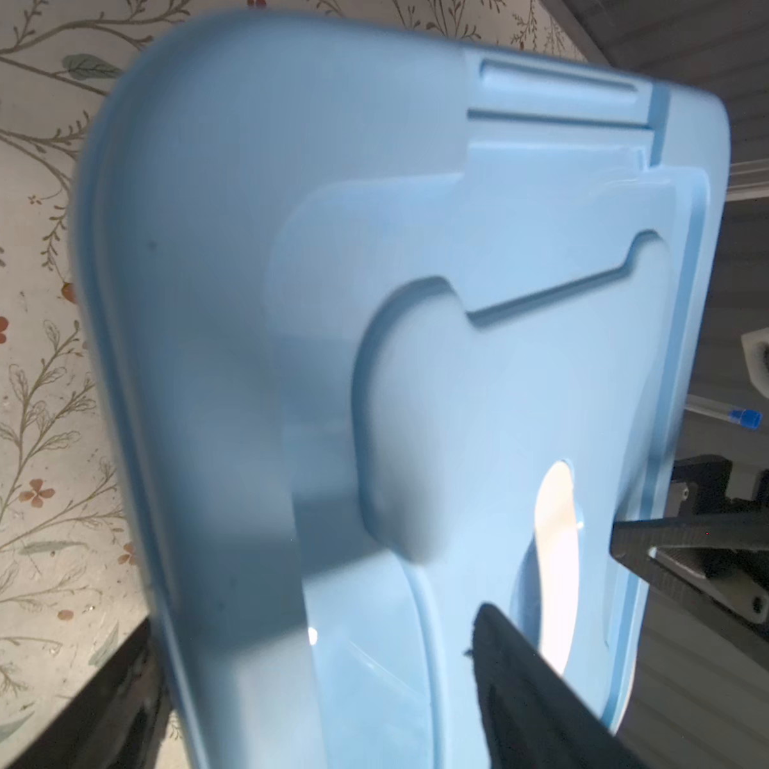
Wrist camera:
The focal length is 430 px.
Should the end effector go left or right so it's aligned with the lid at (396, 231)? Right
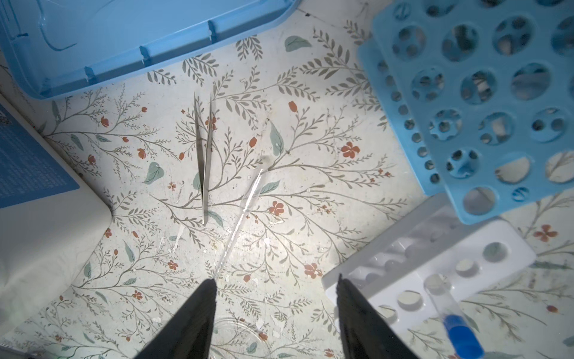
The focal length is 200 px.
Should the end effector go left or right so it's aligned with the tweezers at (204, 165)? Left
